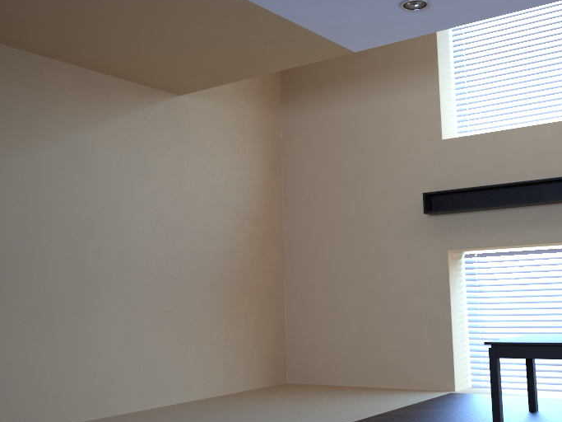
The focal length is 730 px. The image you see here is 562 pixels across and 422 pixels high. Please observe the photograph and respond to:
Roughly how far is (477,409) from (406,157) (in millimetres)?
2794

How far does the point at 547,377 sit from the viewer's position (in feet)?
22.7

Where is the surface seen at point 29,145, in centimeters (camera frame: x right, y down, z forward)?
(-203, -53, 604)

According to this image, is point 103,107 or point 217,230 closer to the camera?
point 103,107

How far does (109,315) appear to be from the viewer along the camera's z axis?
6522 mm

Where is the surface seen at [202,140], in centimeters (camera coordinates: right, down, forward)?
(-82, -73, 766)

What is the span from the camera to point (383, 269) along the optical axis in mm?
7751

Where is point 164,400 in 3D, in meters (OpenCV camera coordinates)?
(-1.09, 1.76, 6.93)

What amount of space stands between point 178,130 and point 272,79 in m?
1.78

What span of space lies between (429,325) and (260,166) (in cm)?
263

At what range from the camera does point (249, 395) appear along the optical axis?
7475 millimetres

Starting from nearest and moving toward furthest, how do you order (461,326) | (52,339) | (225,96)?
(52,339) → (461,326) → (225,96)

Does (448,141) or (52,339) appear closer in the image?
(52,339)

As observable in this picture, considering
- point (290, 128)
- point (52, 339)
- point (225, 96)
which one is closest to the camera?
point (52, 339)

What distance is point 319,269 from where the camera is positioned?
8.26m

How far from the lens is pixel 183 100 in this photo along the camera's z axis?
24.6 ft

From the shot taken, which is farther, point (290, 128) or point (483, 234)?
point (290, 128)

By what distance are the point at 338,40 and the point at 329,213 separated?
272 cm

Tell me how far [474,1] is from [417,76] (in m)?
2.55

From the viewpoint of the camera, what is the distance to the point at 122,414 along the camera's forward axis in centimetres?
649

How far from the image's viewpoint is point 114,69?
260 inches

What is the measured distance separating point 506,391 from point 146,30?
4.67m

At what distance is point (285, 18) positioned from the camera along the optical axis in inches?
214
